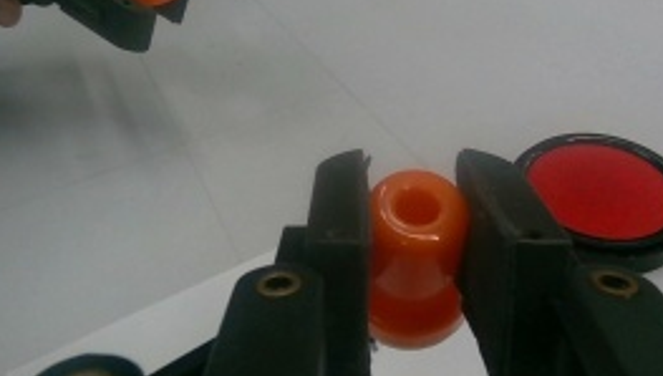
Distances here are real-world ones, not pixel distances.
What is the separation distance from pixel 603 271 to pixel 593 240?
132 mm

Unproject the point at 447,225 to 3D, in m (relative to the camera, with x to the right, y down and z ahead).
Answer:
(0.019, 0.006, 0.089)

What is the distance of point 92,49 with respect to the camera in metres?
0.372

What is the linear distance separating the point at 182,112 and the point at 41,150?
7.4 cm

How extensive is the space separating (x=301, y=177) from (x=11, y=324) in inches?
4.95

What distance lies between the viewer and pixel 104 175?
0.891 ft

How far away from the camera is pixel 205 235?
0.234 meters

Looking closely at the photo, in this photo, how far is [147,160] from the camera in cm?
27.7

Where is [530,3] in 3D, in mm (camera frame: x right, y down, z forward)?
(135, -125, 358)

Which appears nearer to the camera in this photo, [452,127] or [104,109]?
[452,127]

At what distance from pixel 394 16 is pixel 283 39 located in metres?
0.076

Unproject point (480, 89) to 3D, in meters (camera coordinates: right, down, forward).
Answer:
(0.081, -0.053, 0.290)

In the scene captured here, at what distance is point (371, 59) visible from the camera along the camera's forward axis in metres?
0.326

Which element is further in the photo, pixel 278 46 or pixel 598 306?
pixel 278 46

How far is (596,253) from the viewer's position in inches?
7.43

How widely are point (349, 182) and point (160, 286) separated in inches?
5.81

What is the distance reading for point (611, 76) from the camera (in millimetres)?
285

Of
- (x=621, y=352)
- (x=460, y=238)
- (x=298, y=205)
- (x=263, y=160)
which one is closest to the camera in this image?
(x=621, y=352)

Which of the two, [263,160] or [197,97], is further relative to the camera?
[197,97]

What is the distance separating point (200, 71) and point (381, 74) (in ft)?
0.365

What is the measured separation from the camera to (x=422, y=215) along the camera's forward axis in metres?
0.095

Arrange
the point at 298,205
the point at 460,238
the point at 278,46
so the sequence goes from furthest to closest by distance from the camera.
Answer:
the point at 278,46 > the point at 298,205 > the point at 460,238

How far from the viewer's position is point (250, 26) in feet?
1.232
